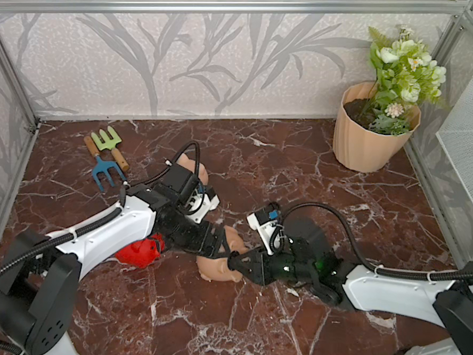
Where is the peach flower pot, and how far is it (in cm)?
(358, 146), 100.4 cm
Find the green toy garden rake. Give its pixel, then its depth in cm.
(111, 143), 115.5 cm
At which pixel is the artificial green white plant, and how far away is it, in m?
(408, 77), 0.889 m
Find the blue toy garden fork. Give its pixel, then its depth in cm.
(100, 166), 110.0 cm
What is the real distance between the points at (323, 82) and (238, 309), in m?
0.70
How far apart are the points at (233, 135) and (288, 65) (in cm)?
25.7
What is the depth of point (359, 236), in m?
0.98
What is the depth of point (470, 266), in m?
0.50
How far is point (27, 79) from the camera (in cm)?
115.3
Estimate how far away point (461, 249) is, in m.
1.00
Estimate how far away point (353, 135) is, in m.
0.99
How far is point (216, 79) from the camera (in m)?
1.17
